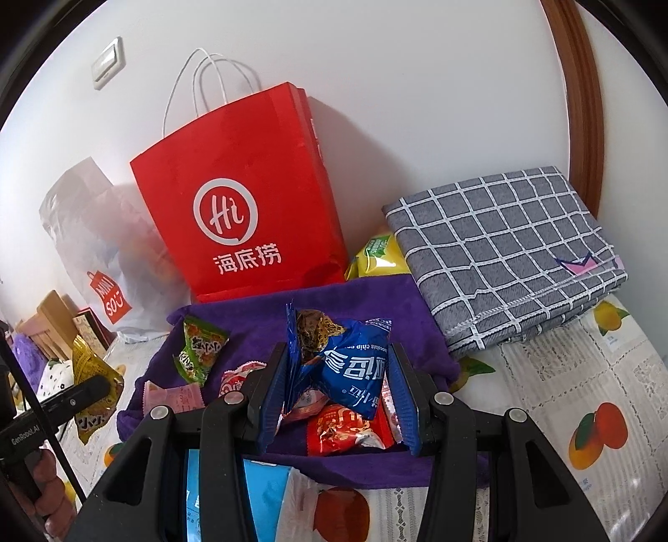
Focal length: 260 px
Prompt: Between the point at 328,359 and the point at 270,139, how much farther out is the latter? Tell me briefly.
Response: Roughly 12 centimetres farther from the camera.

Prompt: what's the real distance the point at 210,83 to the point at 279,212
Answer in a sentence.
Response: They're about 24 centimetres apart.

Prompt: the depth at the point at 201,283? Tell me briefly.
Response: Around 33 centimetres.

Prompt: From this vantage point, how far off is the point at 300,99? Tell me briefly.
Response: Roughly 23 centimetres from the viewpoint.

